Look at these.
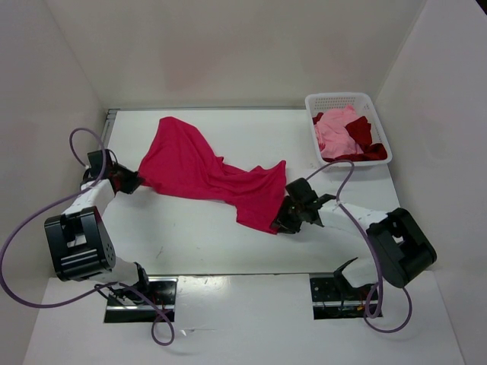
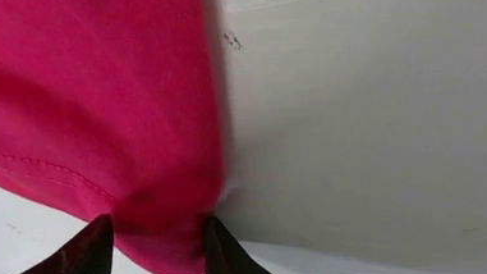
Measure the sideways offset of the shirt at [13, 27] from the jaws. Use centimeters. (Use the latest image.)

Around 3.7cm to the left.

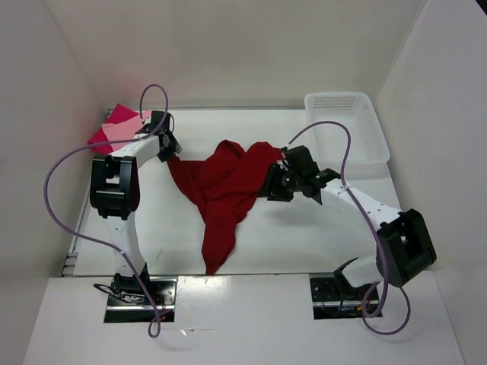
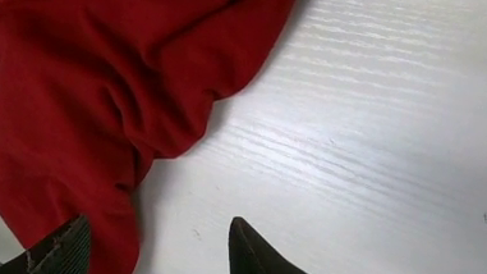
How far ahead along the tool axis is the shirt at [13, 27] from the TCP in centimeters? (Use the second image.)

Approx. 3.0cm.

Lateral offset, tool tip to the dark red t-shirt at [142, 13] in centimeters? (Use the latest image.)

For the dark red t-shirt at [142, 13]: 1.2cm to the left.

